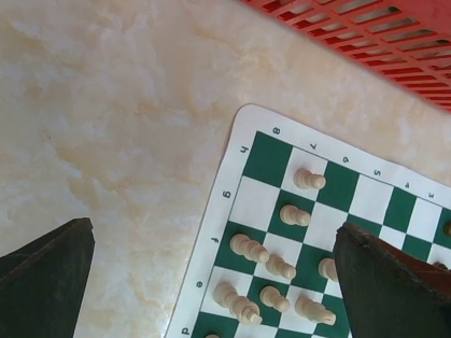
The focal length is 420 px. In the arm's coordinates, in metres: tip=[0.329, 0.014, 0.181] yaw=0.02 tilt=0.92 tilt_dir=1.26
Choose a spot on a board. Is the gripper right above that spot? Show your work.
Board: pixel (402, 206)
Spot straight below the gripper: (124, 201)
Offset right in the image ≈ 0.260 m
Offset up in the image ≈ -0.011 m
Image right, in the arm's axes = (cos(yaw), sin(yaw)) = (cos(0.02), sin(0.02)) = (1.000, 0.020)
Image up, in the arm's axes = (-sin(yaw), cos(yaw)) = (-0.020, 1.000)
Move = offset right × image right + offset up × image up = 0.260 × (1.000, 0.020) + (-0.011) × (-0.020, 1.000) = (0.260, -0.006) m
New position = tip + move = (0.329, 0.014) + (0.260, -0.006) = (0.589, 0.008) m
Length of the move = √(0.260² + (-0.006)²) = 0.260 m
Lined up (within 0.02 m)? 0.260 ≥ 0.02, so no
